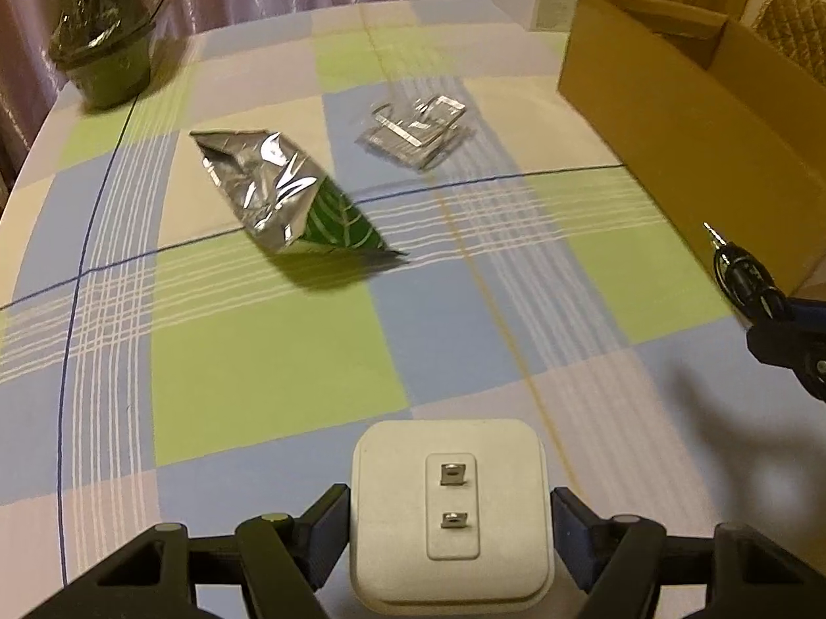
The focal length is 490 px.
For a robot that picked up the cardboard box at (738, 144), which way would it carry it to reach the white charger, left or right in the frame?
left

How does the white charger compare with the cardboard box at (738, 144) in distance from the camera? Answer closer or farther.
closer

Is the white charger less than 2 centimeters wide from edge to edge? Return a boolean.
false

